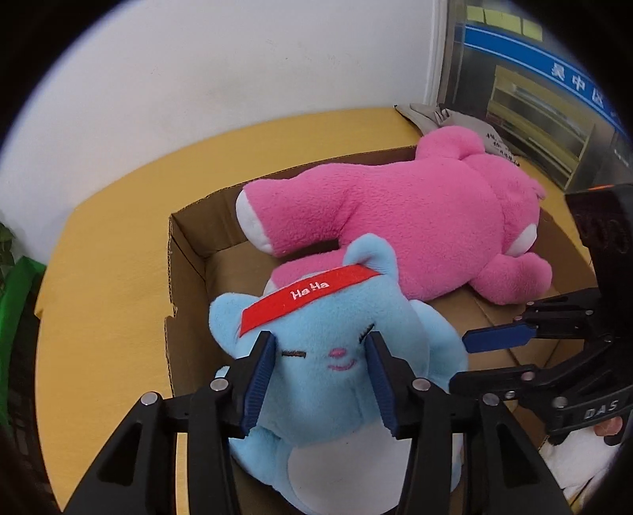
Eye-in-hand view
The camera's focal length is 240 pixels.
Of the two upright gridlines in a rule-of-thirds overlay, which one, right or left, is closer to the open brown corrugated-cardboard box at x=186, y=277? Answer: Left
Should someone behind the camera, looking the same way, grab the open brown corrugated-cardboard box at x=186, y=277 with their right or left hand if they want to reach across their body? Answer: Right
